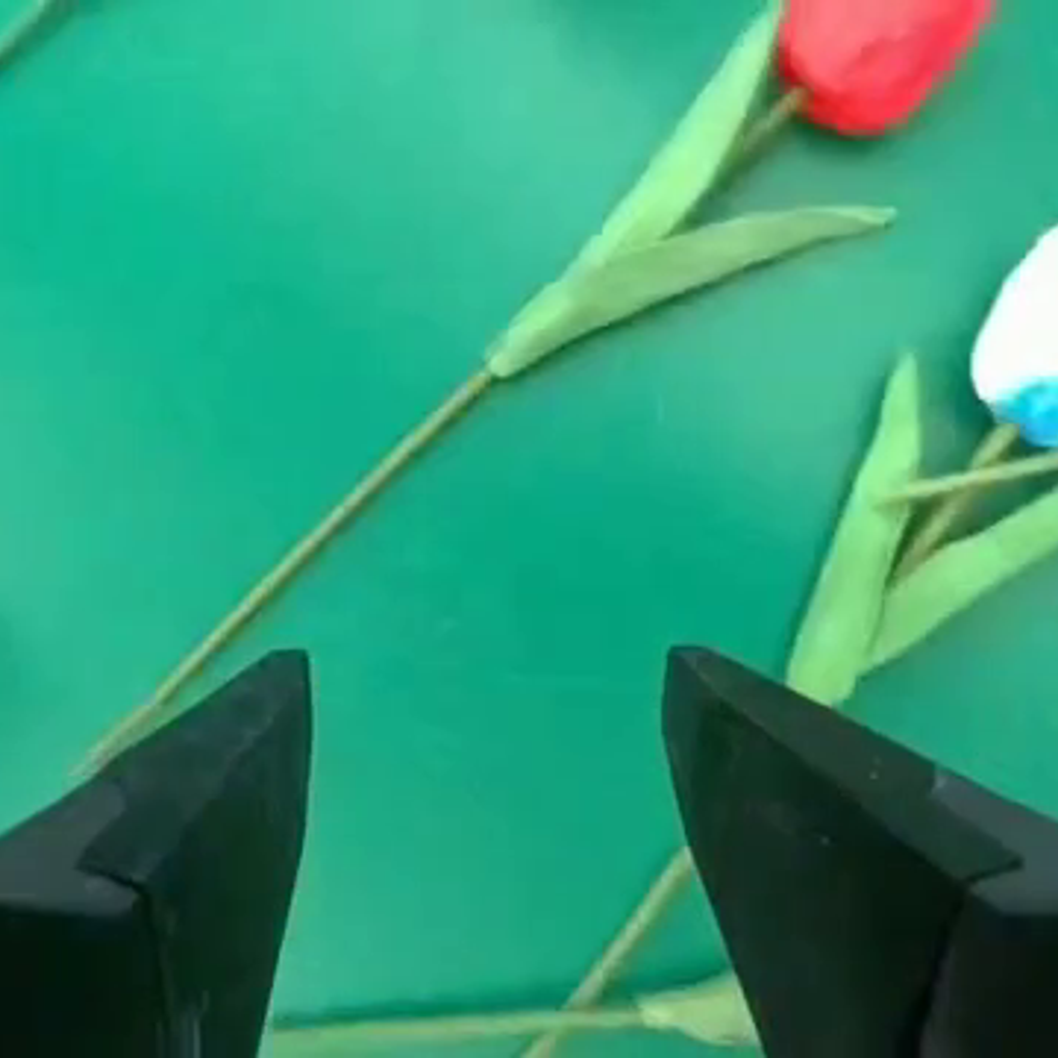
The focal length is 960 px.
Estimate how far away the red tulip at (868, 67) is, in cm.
21.5
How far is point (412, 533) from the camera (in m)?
0.27
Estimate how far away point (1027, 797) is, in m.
0.23
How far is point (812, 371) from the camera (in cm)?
23.9
